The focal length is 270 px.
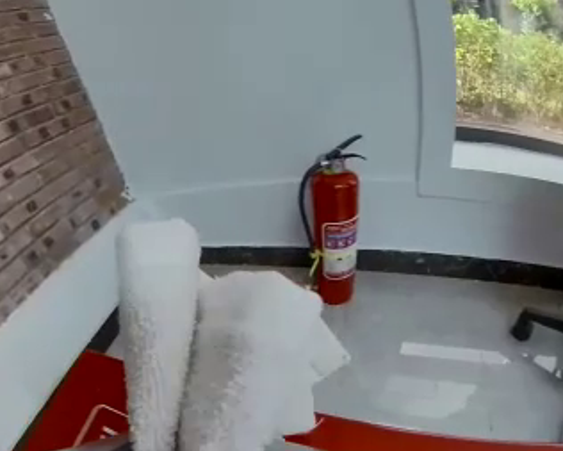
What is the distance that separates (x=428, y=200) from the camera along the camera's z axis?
86.8 centimetres

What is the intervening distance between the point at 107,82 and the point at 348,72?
775mm

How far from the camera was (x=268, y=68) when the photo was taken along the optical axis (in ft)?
2.535

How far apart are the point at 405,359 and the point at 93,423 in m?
0.796

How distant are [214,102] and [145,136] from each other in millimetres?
297

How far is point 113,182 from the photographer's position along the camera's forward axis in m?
0.957

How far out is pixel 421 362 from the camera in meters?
0.687

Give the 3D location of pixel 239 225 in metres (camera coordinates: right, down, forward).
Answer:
(-0.157, -0.003, 1.045)

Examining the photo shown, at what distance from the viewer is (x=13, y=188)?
1.798 feet

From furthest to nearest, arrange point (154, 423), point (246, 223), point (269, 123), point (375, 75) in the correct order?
point (246, 223), point (269, 123), point (375, 75), point (154, 423)

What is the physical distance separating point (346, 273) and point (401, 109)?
0.486 meters

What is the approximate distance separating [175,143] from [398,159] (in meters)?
0.710

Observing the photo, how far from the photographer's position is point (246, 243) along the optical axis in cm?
107.8

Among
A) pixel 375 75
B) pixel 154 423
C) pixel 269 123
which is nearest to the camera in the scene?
pixel 154 423

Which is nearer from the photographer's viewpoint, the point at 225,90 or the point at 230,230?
the point at 225,90

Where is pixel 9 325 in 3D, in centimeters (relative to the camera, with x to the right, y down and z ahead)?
(-74.1, 23.8, 46.4)

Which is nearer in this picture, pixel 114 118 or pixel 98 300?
pixel 98 300

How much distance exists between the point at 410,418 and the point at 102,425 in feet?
2.329

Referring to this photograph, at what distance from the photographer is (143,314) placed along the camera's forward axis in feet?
0.247

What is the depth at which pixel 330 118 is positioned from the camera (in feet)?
2.686

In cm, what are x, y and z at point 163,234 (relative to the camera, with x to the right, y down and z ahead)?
(-4.4, 0.2, 9.6)

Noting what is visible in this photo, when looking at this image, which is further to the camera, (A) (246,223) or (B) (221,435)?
(A) (246,223)

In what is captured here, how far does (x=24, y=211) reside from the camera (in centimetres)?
57.6
